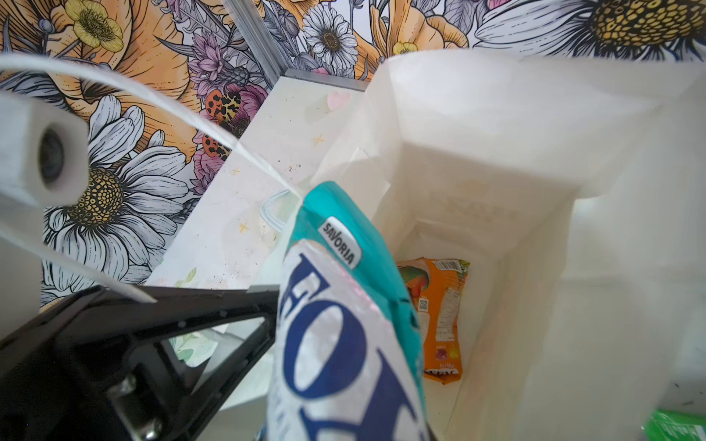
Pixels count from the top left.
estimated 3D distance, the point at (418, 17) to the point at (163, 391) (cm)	48
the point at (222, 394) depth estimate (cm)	11
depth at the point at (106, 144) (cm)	43
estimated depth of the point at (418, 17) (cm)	37
